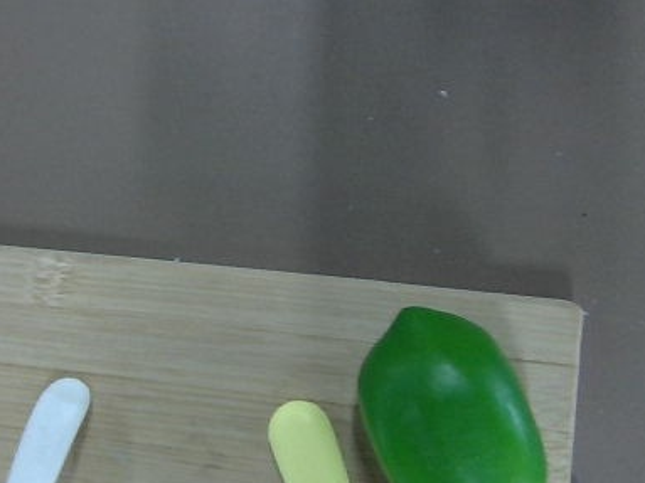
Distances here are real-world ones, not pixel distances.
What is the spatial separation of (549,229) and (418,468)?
0.10m

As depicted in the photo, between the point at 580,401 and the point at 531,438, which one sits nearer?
the point at 531,438

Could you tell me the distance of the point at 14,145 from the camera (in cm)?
29.9

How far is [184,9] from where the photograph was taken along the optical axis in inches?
11.50

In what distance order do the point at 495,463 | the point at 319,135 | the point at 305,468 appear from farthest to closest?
the point at 319,135
the point at 305,468
the point at 495,463

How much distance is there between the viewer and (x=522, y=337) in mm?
267

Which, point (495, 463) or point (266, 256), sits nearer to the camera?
point (495, 463)

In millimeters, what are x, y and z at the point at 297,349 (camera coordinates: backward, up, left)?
(-274, -38, 9)

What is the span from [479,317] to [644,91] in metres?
0.10

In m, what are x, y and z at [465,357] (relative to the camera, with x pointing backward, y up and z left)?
(-0.231, -0.034, -0.042)

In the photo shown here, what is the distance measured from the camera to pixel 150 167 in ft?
0.96

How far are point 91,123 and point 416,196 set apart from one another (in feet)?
0.42

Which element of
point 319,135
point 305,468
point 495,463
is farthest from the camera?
point 319,135

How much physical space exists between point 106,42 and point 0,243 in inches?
3.47

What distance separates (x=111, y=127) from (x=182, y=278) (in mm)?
67

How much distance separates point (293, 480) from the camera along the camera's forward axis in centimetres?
26.7

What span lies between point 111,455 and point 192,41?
6.14 inches

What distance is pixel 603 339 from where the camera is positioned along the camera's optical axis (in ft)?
0.92

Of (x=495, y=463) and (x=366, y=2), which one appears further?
(x=366, y=2)

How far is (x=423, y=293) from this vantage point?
272mm

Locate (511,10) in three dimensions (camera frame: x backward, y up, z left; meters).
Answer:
(-0.282, 0.084, -0.068)

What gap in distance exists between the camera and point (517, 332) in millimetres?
267

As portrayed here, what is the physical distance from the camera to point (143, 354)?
0.917 feet
